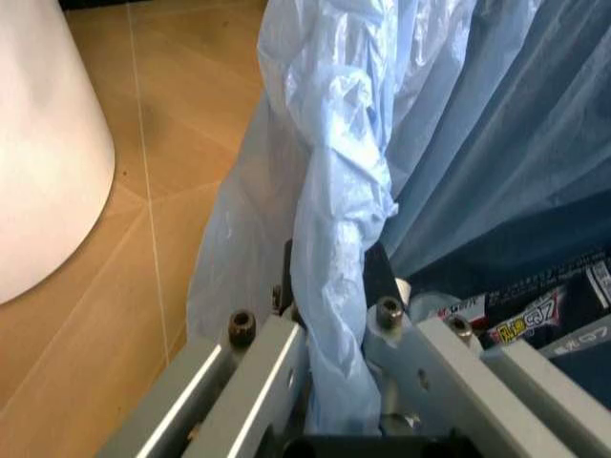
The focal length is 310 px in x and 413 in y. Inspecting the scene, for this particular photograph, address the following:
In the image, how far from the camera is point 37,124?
0.341 metres

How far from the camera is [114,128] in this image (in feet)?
1.840

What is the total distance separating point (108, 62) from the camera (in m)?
0.626

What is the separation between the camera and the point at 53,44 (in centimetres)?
35.6

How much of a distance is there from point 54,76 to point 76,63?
0.069 meters

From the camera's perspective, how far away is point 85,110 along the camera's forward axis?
1.399 ft

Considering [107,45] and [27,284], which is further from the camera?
[107,45]

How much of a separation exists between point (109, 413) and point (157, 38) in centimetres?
57.0

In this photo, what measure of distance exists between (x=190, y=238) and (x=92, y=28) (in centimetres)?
46.6

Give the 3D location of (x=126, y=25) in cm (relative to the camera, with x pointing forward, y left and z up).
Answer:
(67.7, 39.0, 34.0)

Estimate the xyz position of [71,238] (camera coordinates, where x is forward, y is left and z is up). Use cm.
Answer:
(43.9, 33.2, -0.8)

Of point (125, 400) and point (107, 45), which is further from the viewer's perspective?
point (107, 45)

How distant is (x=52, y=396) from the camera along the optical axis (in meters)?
0.386

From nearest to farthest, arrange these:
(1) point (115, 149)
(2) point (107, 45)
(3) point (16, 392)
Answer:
1. (3) point (16, 392)
2. (1) point (115, 149)
3. (2) point (107, 45)

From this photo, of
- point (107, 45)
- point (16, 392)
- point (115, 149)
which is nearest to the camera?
point (16, 392)

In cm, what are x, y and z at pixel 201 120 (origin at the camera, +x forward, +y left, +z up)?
(59.2, 19.4, 15.8)

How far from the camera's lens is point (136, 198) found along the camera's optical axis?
1.671 feet

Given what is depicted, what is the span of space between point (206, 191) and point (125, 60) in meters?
0.310

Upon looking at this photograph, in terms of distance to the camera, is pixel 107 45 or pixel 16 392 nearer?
pixel 16 392

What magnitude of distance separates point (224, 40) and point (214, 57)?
5.1cm

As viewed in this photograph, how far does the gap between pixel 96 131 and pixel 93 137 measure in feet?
0.062

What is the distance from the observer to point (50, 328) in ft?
1.365

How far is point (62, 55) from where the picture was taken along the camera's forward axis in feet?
1.228
